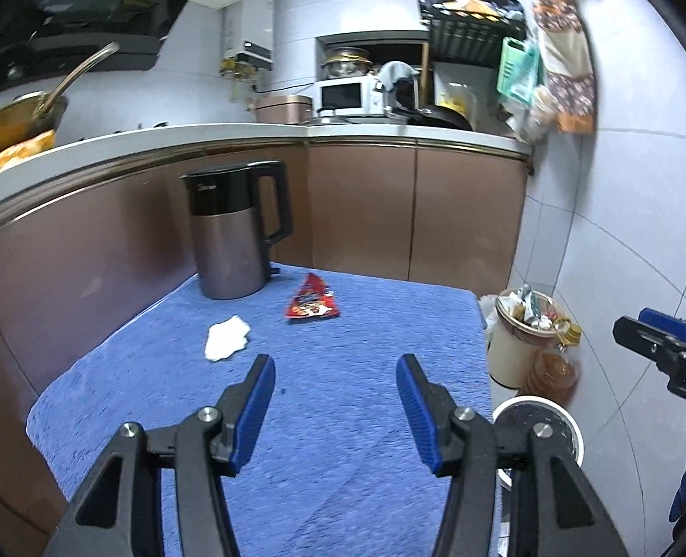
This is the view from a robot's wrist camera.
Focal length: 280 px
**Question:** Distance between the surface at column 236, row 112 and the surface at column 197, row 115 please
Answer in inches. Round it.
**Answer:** roughly 13 inches

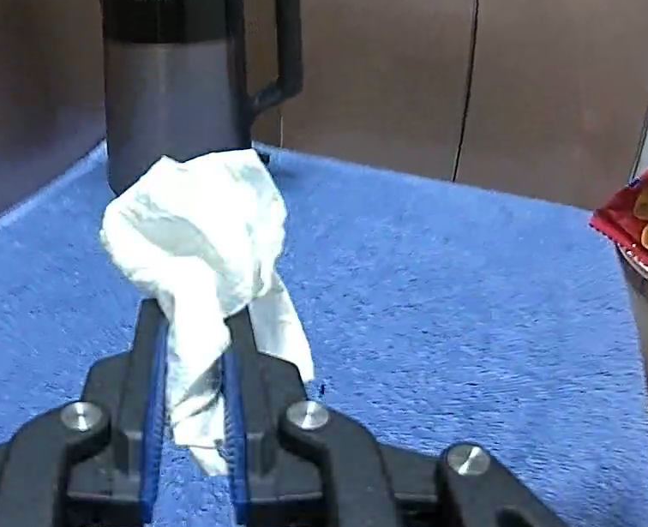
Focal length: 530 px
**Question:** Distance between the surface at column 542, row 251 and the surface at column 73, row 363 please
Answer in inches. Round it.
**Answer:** roughly 16 inches

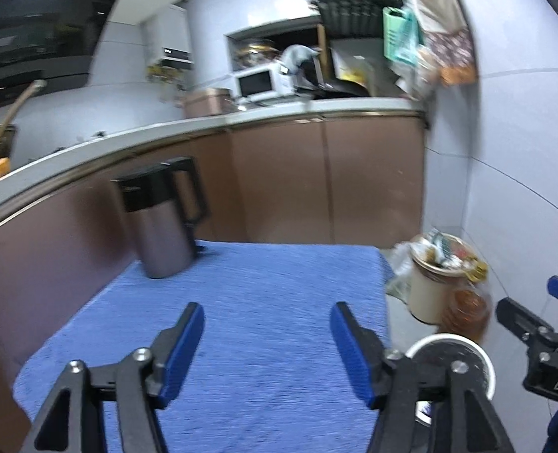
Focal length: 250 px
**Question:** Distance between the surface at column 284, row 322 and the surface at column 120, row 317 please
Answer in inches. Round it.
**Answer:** roughly 13 inches

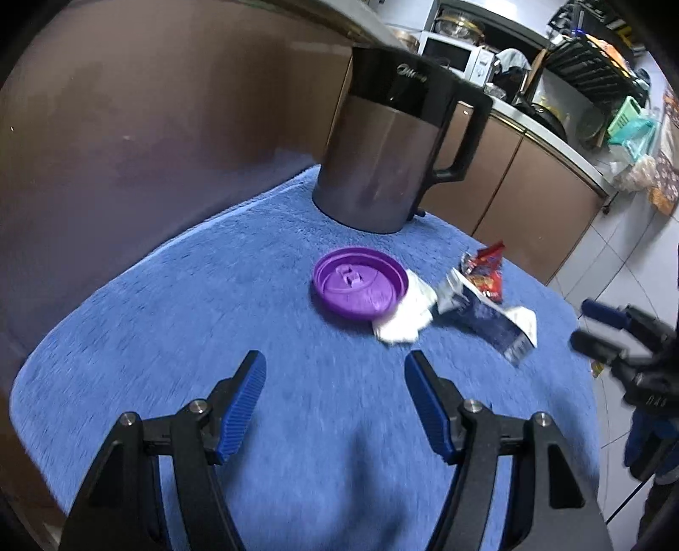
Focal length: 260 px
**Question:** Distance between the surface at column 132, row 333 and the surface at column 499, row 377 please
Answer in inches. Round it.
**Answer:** roughly 13 inches

